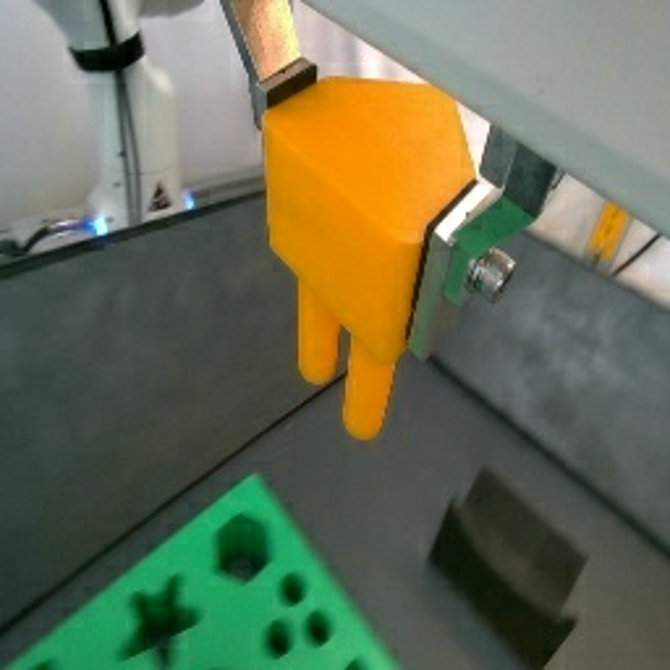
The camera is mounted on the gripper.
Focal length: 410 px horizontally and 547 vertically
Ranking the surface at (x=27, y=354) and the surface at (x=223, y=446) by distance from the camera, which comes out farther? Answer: the surface at (x=223, y=446)
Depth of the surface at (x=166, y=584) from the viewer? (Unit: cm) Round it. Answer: 33cm
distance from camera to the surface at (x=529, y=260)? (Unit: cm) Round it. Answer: 61cm
